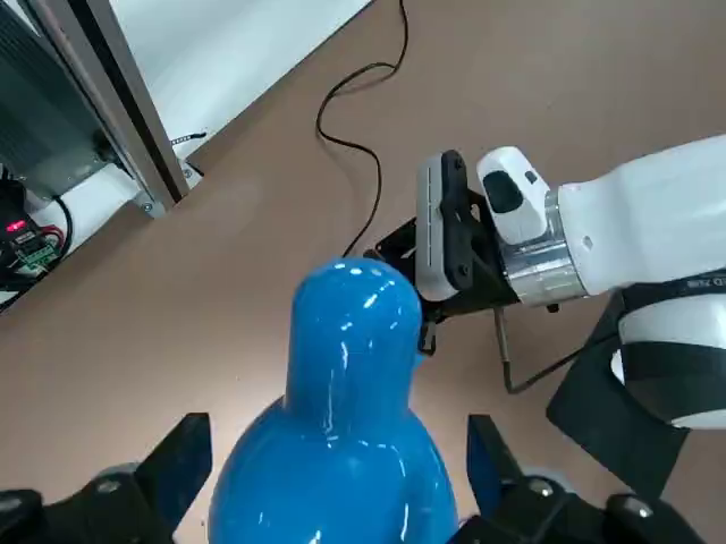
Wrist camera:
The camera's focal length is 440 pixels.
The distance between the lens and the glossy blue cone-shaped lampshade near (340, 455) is 16.8 cm.
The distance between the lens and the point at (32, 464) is 41.6 cm.
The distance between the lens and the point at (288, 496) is 16.1 cm.
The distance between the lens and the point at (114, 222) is 49.4 cm.
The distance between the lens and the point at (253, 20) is 60.8 cm.
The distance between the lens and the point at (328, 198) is 54.6 cm.
